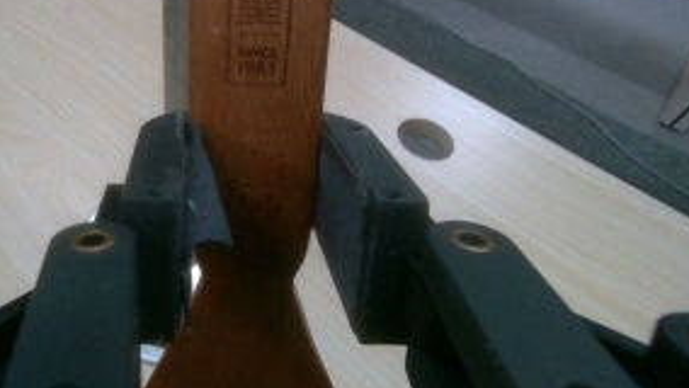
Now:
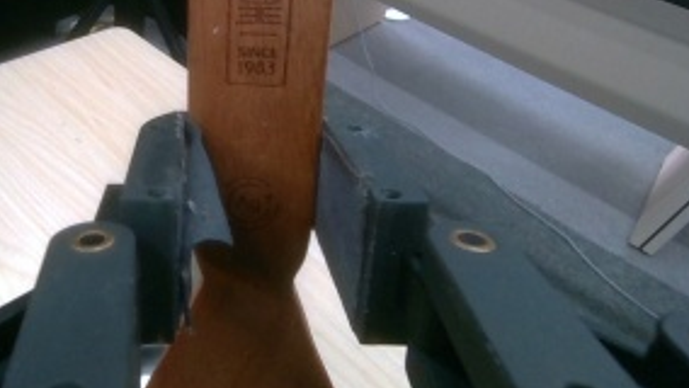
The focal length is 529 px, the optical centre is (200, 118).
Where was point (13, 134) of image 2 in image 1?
out of view
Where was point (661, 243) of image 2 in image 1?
out of view
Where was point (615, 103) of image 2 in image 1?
out of view
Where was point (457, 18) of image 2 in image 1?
out of view
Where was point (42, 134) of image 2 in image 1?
[30, 6]
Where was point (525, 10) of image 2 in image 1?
out of view
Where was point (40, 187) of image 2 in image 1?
[30, 57]
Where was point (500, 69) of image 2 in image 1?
out of view
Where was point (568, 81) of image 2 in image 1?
out of view
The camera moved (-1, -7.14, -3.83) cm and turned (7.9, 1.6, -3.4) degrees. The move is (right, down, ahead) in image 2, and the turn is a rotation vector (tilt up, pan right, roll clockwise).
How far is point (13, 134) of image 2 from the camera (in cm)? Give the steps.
Same point in image 1: out of view, so can't triangulate
Estimated depth: about 60.1 cm
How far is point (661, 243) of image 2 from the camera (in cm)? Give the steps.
Same point in image 1: out of view, so can't triangulate
Estimated depth: about 144.0 cm
